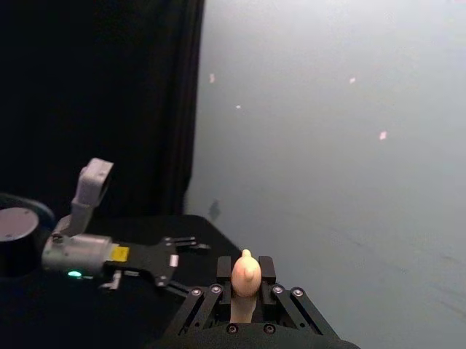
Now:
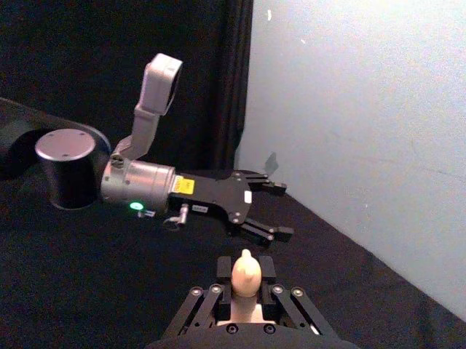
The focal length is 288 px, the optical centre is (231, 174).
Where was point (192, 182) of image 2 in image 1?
[126, 249]
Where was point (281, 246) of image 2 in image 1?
hidden
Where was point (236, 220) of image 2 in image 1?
[161, 283]
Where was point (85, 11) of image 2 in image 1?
[39, 72]
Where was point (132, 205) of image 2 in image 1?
[70, 273]
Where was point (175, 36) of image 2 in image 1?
[127, 94]
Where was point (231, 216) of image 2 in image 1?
[157, 280]
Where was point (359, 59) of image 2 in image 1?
[279, 130]
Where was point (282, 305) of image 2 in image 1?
on the gripper
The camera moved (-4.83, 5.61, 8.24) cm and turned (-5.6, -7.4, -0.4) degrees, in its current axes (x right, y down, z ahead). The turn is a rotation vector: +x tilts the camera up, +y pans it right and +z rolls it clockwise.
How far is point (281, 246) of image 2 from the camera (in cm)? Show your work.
Match in image 1: hidden, so can't triangulate
Depth: about 50.4 cm
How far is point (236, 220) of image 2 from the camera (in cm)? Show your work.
Match in image 1: (161, 283)
Lens distortion: small
Without the rotation = (161, 283) rotated by (5.6, 7.4, 0.4) degrees = (200, 249)
Disparity in x = 200 - 236 = -36 px
Pixels from centre = 200 - 231 = -31 px
Depth = (focal length * move right - pixels from centre * move ahead) / disparity = (288 * (-4.83) - (-31) * 8.24) / (-36) = (-1391.04 - (-255.44)) / (-36) = -1135.6 / (-36) = 31.5 cm
